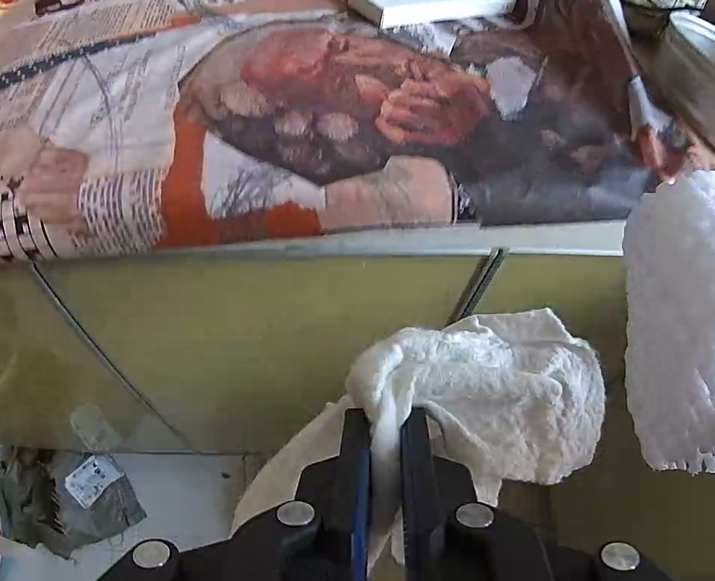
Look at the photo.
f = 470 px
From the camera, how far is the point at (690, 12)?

Roughly 14.1 inches from the viewpoint.

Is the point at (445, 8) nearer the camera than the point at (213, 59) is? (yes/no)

No.

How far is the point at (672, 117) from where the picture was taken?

The camera is 12.3 inches from the point at (672, 117).

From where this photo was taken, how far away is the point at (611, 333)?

18.5 inches or so.

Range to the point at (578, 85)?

Estimated at 12.4 inches.

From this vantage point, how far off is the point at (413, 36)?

Looks like 12.7 inches.

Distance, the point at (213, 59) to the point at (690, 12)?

Around 19.7 inches.

